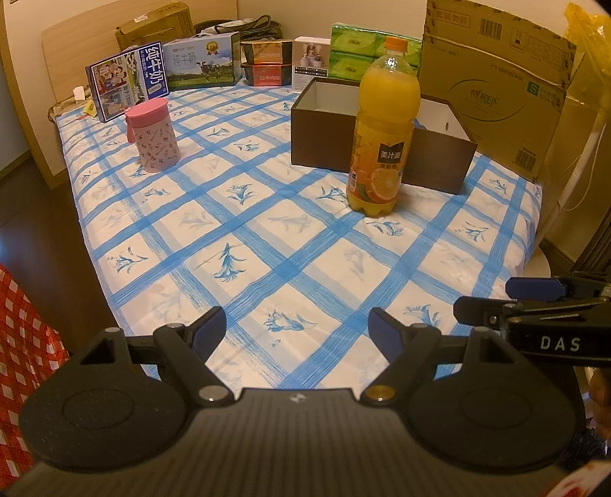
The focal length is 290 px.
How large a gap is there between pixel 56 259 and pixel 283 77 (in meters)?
1.40

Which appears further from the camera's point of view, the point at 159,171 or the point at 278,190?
the point at 159,171

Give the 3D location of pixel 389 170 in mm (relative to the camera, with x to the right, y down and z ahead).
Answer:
(132, -101, 386)

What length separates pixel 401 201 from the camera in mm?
474

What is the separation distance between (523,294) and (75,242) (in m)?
1.68

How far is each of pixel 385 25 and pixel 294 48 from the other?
65.4 centimetres

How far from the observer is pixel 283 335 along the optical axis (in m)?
0.31

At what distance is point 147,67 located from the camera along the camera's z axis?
77.1 centimetres

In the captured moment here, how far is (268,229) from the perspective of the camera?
419mm

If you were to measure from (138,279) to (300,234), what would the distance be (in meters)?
0.24

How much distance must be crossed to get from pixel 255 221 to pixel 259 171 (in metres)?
0.14

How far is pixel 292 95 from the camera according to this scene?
0.82m

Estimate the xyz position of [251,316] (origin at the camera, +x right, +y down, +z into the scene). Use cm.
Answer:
(-5.3, 8.8, 32.1)

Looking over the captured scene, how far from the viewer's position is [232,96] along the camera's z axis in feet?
2.72

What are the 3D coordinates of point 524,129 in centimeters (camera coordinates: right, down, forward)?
(55.7, -27.3, 48.7)

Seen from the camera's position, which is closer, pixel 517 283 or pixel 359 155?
pixel 517 283

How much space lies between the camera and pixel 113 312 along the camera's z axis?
1.015 feet

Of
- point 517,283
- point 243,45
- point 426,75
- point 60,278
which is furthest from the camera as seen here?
point 60,278

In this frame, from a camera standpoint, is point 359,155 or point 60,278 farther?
point 60,278

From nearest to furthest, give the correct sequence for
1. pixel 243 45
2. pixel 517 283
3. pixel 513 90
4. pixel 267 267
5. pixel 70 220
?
pixel 517 283
pixel 267 267
pixel 513 90
pixel 243 45
pixel 70 220

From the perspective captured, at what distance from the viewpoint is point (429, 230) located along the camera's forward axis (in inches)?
16.66

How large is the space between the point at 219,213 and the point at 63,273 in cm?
119.8

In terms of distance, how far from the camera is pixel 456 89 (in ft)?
1.89
